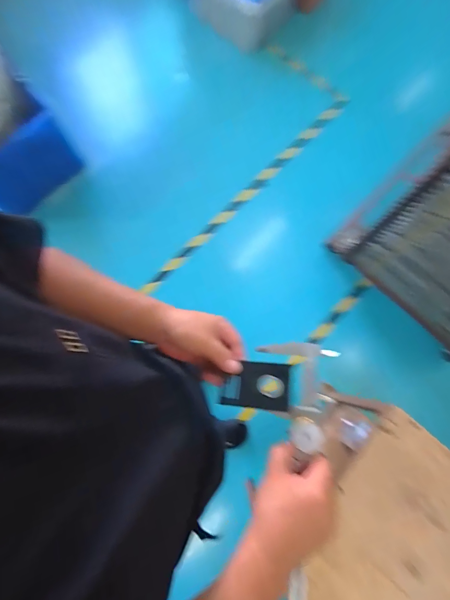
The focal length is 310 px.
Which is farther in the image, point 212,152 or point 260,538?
point 212,152

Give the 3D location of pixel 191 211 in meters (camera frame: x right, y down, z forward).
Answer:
(-0.221, -0.594, 2.052)

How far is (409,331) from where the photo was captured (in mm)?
1359

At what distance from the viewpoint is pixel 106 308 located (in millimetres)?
386

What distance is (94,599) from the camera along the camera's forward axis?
245 mm

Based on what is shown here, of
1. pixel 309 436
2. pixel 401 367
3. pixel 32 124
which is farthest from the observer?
pixel 401 367

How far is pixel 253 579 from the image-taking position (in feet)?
0.98

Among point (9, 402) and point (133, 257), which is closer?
point (9, 402)

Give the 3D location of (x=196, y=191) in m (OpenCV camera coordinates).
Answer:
(-0.185, -0.692, 1.964)

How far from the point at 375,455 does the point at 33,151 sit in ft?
4.96

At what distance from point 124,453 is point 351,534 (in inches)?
27.63

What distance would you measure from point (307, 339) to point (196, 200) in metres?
1.19

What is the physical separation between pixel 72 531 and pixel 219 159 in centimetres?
192.0

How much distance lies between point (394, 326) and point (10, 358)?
4.804 ft

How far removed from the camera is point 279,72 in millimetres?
1569

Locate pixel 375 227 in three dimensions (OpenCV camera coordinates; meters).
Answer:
(0.490, -0.235, 1.001)

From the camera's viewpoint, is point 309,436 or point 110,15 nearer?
point 309,436

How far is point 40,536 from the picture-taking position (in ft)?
0.58

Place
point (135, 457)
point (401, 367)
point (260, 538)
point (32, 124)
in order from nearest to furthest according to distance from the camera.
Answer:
1. point (135, 457)
2. point (260, 538)
3. point (32, 124)
4. point (401, 367)

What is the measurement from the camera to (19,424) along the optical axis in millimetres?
190

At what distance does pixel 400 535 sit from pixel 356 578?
139mm

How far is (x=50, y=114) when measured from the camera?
3.697ft

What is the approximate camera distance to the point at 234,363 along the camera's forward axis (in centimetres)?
38.9
